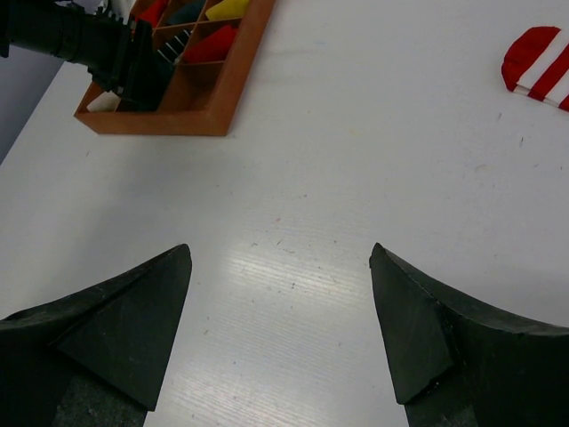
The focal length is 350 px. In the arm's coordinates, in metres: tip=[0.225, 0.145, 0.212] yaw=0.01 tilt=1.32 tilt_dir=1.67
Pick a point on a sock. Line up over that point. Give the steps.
Sock: at (536, 61)
Where the gripper would land: (365, 318)
Error right in the picture ≈ 0.199 m
Error up in the picture ≈ 0.245 m
Picture right, in the arm's axes = (cos(yaw), sin(yaw)) = (cos(0.01), sin(0.01)) = (1.000, 0.010)
Picture up, in the arm's axes = (-sin(yaw), cos(yaw)) = (-0.010, 1.000)
Move = error right × picture right + error up × picture up = 0.199 × (1.000, 0.010) + 0.245 × (-0.010, 1.000) = (0.197, 0.247) m
New position = tip + move = (0.225, 0.145) + (0.197, 0.247) = (0.422, 0.392) m
Distance to move = √(0.197² + 0.247²) = 0.316 m
Lined up before the move (within 0.02 m)? 0.316 ≥ 0.02, so no
